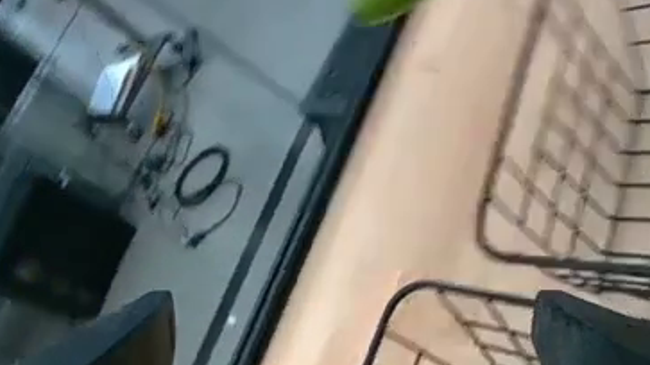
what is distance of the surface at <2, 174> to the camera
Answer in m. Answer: 2.40 metres
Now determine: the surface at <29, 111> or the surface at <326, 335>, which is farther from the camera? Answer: the surface at <29, 111>
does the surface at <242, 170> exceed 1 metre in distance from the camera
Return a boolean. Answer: true
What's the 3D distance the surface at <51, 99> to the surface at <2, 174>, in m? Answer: 1.04 metres
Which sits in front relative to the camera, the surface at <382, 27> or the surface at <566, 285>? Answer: the surface at <566, 285>
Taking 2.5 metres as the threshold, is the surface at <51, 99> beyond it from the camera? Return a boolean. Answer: true
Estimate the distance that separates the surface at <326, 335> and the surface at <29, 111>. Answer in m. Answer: 3.25 metres
